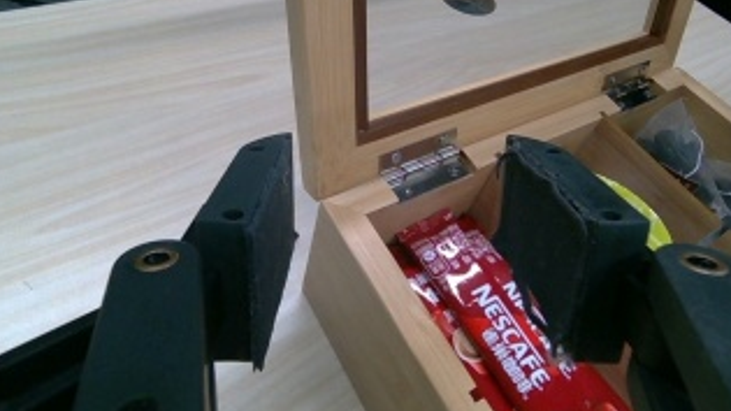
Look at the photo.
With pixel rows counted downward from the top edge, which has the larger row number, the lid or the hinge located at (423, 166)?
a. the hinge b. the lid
a
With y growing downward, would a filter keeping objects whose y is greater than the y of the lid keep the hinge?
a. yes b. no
a
